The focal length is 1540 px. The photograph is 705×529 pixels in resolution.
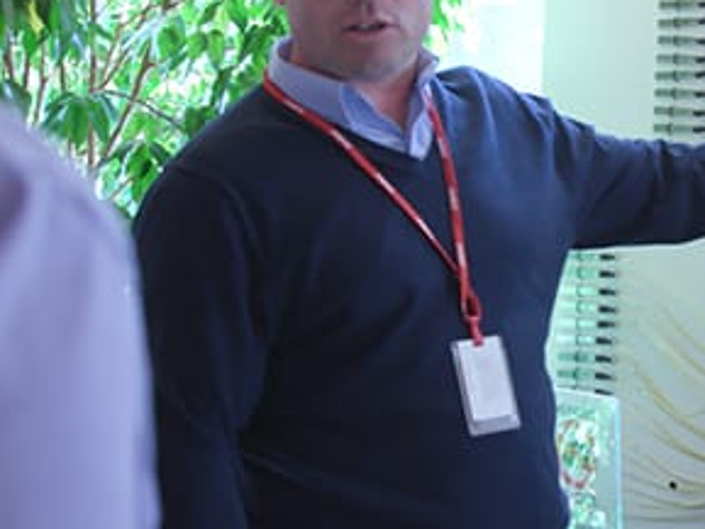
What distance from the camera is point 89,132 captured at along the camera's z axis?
3.01 m

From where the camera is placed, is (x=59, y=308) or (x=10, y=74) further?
(x=10, y=74)

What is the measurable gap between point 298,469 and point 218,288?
0.24m

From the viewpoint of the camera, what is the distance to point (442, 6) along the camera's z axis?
3.67 m

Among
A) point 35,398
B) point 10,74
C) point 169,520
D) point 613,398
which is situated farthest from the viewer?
point 613,398

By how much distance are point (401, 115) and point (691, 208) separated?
19.4 inches

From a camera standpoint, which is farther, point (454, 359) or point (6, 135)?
point (454, 359)

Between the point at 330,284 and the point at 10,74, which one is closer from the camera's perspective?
the point at 330,284

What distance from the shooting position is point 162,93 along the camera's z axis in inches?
137

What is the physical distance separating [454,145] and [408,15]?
18 cm

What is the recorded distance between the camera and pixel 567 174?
6.97ft

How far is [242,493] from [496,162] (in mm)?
536

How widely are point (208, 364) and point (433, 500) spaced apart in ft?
1.04

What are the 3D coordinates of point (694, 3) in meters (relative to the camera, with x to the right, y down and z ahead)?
(0.84, -0.65, 3.74)

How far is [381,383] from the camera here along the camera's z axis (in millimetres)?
1853

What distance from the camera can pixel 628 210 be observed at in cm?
222

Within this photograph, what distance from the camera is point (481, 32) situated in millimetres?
4234

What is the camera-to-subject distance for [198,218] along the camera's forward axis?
183 centimetres

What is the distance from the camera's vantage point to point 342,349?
1.85 m

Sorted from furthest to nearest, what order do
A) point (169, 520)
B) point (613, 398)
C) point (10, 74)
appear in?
point (613, 398) > point (10, 74) > point (169, 520)

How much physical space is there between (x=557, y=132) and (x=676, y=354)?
1728 mm

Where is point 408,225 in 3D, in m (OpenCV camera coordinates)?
(0.07, -0.05, 1.89)

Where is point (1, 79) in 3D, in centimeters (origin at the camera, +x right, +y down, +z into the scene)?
(-72, -38, 326)
